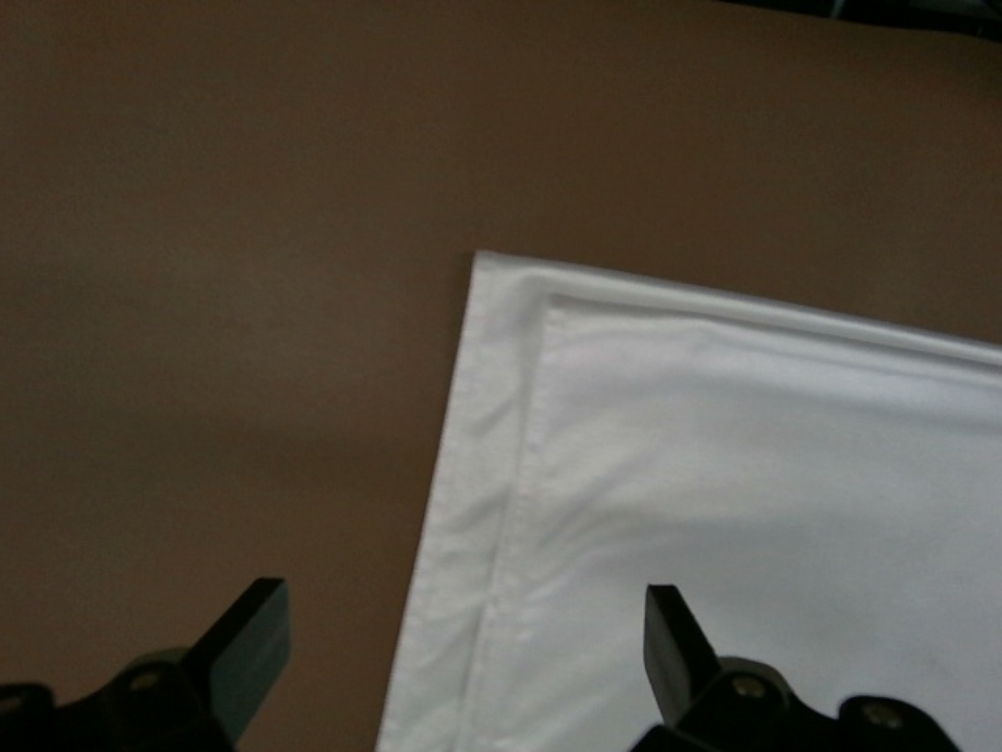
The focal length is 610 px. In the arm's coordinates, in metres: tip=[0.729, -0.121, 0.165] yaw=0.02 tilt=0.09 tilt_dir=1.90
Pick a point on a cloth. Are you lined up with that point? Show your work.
Cloth: pixel (788, 462)
Spot straight below the gripper: (496, 495)
Offset right in the image ≈ 0.157 m
Offset up in the image ≈ 0.014 m
Image right, in the arm's axes = (cos(yaw), sin(yaw)) = (cos(0.02), sin(0.02)) = (1.000, 0.020)
Image up, in the arm's axes = (-sin(yaw), cos(yaw)) = (-0.020, 1.000)
Move = offset right × image right + offset up × image up = 0.157 × (1.000, 0.020) + 0.014 × (-0.020, 1.000) = (0.157, 0.017) m
Goal = tip + move = (0.729, -0.121) + (0.157, 0.017) = (0.886, -0.104) m
Length of the move = √(0.157² + 0.017²) = 0.158 m
Lined up (within 0.02 m)? 0.158 ≥ 0.02, so no
